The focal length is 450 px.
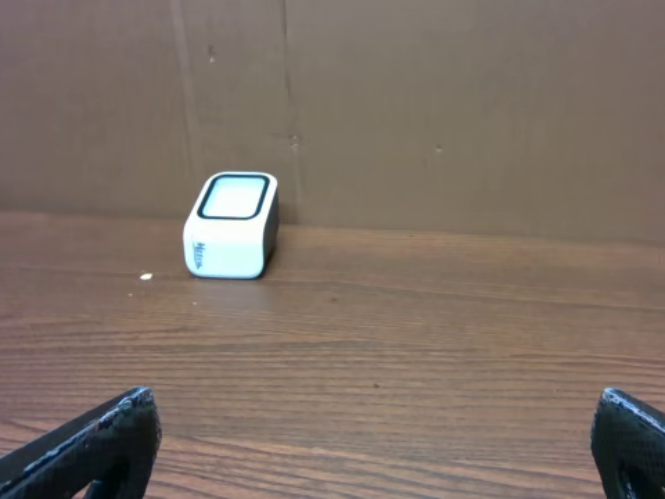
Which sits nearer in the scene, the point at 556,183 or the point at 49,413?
the point at 49,413

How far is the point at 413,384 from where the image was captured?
13.98 inches

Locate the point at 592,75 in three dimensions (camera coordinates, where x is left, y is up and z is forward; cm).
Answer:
(-31.3, 21.0, 51.1)

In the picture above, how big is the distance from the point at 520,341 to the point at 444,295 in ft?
0.325

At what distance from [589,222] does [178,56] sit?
0.593 meters

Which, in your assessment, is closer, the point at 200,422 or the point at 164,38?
the point at 200,422

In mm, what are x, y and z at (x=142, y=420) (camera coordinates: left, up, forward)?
(38, -34, 93)

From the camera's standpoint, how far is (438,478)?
0.914 ft

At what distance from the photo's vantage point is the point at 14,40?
0.631 metres

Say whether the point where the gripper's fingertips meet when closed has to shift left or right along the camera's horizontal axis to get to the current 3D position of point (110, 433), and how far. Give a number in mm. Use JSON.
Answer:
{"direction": "left", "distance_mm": 47}

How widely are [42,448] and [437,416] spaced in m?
0.296

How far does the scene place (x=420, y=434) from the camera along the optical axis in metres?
0.311

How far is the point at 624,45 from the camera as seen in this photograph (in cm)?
49.0

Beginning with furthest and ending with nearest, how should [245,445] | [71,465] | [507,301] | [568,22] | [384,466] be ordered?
[568,22]
[507,301]
[245,445]
[384,466]
[71,465]

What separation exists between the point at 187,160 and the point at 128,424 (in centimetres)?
61.7

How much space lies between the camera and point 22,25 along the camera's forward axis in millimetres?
619

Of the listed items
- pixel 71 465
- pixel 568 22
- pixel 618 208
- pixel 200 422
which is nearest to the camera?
pixel 71 465

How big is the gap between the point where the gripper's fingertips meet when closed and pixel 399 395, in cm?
26.6

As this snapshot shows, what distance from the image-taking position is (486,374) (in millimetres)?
360

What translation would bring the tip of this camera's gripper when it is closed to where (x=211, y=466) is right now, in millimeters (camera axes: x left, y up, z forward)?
(86, -106, 204)

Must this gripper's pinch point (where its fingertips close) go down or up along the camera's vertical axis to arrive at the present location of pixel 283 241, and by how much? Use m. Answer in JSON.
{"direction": "up", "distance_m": 0.045}

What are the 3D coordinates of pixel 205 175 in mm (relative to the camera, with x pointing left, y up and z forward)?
(180, 107, 664)

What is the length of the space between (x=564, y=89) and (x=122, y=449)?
1.943 feet

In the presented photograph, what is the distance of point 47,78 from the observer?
64.5 centimetres

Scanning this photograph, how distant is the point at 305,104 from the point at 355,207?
15.5 cm

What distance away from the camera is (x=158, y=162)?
671 mm

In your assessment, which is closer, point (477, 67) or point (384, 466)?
point (384, 466)
